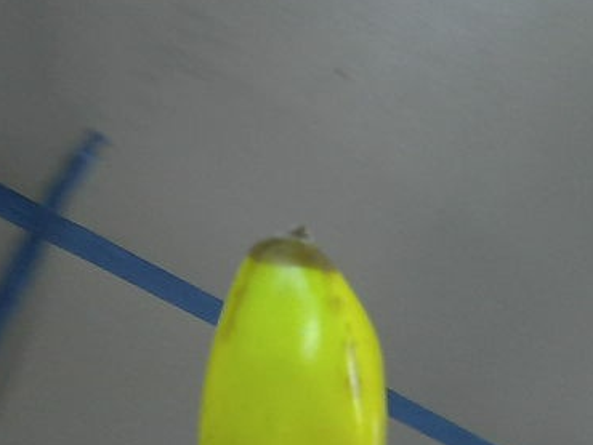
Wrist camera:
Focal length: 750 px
Pixel (149, 376) — depth? No need to be exact.
Answer: About 0.27 m.
From the camera, how far is pixel (130, 228)? No need to be exact.
Answer: Roughly 0.27 m from the viewpoint.
In the actual world, pixel (58, 266) is how far from pixel (130, 228)? No need to be exact.
Answer: It comes to 0.03 m.
Compared with pixel (58, 266), is pixel (481, 218) farther from the camera?
Answer: Yes
Compute the depth of pixel (435, 120) in camera coordinates. No need to be exact.
Answer: Somewhere near 0.33 m.
Estimate how far pixel (149, 376) lies from pixel (529, 76) in the physical scene. No need to be exact.
Answer: Roughly 0.22 m.
Pixel (290, 149) or pixel (529, 76), farther from camera?
Answer: It's pixel (529, 76).
